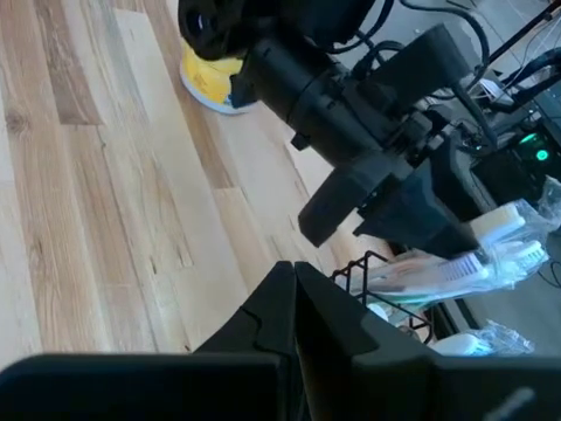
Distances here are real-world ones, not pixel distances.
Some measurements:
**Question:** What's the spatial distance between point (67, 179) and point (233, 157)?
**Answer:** 18 cm

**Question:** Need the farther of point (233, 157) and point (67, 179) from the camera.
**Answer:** Point (233, 157)

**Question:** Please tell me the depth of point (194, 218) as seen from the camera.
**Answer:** 38 cm

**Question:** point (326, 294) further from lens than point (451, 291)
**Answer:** No

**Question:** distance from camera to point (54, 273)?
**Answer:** 28 cm

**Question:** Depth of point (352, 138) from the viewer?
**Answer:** 24 cm

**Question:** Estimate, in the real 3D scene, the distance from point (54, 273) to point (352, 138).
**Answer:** 24 cm

